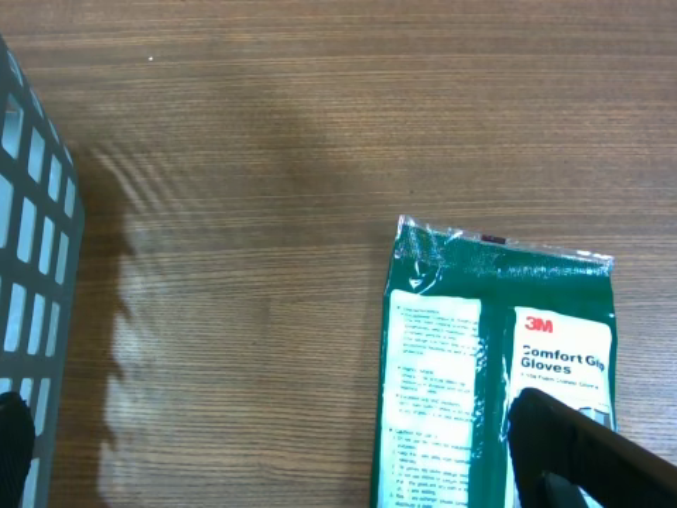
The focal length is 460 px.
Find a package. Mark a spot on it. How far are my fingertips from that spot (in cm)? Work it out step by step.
Where the fingertips would meet: at (268, 417), depth ≈ 9.5 cm
Package: at (498, 329), depth ≈ 25.9 cm
Forward = object depth - fingertip depth = 25.9 - 9.5 = 16.4 cm
Right of the fingertips ≈ 12.9 cm
Down from the fingertips ≈ 0.8 cm
Straight-line distance = sqrt(forward^2 + right^2 + down^2) = sqrt(16.4^2 + 12.9^2 + 0.8^2) = 20.9 cm
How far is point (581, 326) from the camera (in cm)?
26.0
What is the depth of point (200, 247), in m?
0.289
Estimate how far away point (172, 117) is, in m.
0.314
